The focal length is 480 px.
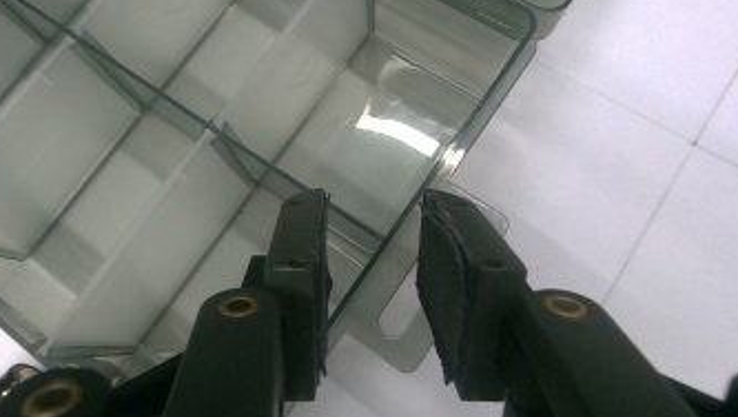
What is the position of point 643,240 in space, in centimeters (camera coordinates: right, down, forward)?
(7.9, 0.9, 14.4)

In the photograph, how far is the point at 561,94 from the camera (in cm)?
15.6

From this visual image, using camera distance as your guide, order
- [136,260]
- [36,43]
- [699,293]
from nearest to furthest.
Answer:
[136,260]
[699,293]
[36,43]

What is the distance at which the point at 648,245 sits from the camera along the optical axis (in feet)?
0.470

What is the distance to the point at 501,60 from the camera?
15.7 centimetres

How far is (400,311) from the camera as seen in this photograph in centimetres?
13.9

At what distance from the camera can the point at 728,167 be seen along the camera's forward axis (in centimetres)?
14.9

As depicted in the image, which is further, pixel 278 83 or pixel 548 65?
pixel 548 65

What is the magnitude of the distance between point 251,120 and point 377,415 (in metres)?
0.087

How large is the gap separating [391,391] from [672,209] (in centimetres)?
9.7

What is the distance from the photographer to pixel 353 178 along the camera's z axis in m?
0.149

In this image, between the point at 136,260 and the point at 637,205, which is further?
the point at 637,205

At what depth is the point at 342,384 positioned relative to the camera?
0.135m

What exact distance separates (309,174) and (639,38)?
0.114m

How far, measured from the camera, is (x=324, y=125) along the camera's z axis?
153mm

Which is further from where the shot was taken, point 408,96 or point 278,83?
point 408,96

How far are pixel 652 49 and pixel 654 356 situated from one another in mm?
94

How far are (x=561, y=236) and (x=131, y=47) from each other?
0.137m

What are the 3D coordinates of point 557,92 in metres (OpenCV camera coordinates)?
(0.059, -0.036, 0.156)

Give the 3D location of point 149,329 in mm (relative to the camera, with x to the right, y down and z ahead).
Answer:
(-65, 36, 138)

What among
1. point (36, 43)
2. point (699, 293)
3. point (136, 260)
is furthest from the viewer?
point (36, 43)

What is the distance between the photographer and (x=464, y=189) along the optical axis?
14.9 cm

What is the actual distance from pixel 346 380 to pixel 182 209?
0.065 m
